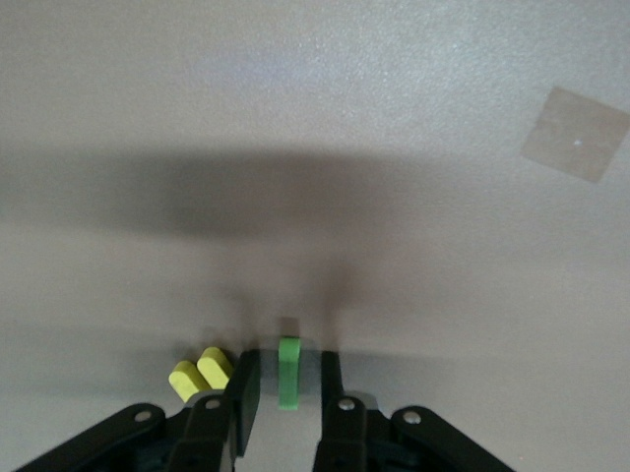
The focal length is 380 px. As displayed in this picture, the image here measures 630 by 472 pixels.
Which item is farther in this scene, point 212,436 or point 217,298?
point 217,298

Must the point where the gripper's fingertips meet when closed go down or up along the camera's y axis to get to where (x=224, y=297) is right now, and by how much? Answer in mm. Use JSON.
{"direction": "up", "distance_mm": 36}

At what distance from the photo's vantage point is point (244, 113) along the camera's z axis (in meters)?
0.132

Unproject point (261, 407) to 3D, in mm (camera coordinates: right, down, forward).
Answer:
(-25, 75, 166)

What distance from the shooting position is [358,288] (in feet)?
0.486

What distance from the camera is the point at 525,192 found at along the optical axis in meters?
0.134

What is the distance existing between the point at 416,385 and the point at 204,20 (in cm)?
15.9

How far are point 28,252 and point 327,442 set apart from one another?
139mm

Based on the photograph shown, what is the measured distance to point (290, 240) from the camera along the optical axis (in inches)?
5.67

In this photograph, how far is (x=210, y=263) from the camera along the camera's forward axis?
0.487 ft

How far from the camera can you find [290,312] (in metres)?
0.153

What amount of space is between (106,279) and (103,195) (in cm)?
3.5

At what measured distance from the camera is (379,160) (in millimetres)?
134

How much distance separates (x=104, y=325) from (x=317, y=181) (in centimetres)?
10.8

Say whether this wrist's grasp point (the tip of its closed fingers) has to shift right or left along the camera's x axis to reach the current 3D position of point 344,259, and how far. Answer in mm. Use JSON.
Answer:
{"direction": "right", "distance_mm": 21}

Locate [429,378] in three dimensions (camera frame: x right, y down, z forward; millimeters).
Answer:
(47, 58, 157)

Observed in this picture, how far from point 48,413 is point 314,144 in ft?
0.564

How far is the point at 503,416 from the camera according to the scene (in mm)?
161

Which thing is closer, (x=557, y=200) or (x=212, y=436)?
(x=212, y=436)

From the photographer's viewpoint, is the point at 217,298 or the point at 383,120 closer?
the point at 383,120

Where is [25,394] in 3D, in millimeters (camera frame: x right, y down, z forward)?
(-133, 71, 171)

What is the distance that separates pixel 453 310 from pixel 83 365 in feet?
0.521

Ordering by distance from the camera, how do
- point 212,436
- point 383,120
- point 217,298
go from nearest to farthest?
point 212,436 → point 383,120 → point 217,298

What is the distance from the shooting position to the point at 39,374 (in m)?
0.168

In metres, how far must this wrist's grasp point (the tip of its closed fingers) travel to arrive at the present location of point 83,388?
0.094

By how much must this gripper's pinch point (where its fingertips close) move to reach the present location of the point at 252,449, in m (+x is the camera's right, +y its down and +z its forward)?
(-0.019, 0.038, 0.010)

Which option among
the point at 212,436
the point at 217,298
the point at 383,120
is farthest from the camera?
the point at 217,298
